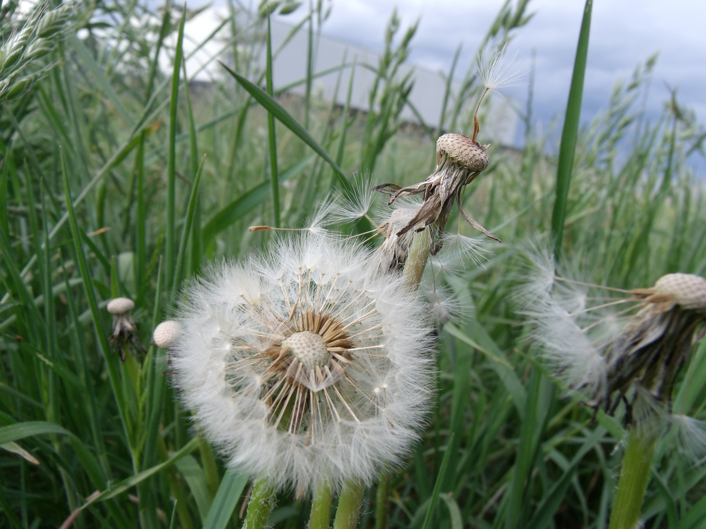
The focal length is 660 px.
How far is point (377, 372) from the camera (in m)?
0.168
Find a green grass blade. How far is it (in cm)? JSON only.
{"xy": [94, 307], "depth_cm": 18.4}
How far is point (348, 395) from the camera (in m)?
0.170
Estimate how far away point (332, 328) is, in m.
0.174
